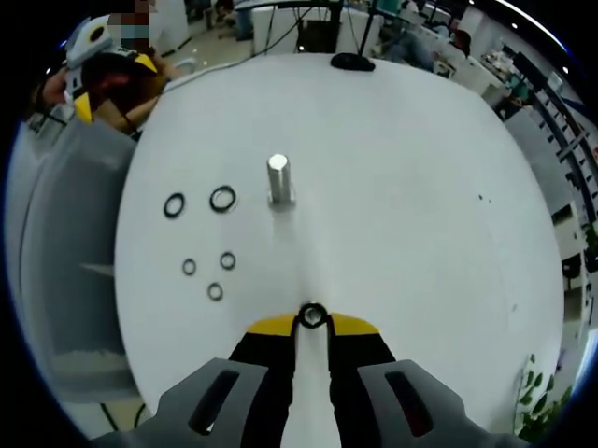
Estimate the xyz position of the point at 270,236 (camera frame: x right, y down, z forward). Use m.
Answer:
(-0.036, 0.009, 0.202)

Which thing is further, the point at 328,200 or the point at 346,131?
the point at 346,131

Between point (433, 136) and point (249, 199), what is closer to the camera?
point (249, 199)

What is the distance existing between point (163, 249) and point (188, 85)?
1.269 ft

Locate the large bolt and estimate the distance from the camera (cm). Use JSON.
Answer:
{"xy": [279, 179], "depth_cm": 16.7}

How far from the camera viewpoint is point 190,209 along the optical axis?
0.678 ft

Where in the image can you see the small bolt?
(312,316)

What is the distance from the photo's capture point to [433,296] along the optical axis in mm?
187

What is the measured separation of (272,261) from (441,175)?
0.277 m

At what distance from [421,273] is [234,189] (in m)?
0.238

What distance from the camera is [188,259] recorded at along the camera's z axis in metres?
0.187

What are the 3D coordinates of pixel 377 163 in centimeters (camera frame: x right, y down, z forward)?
(9.6, -8.6, 24.3)

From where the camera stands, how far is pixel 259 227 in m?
0.204

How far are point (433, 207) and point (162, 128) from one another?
0.458 metres

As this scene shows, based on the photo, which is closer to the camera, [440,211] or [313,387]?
[313,387]

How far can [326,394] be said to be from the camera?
14.8cm

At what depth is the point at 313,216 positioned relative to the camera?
0.212 m

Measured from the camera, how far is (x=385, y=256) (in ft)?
0.660

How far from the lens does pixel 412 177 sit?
24.1cm
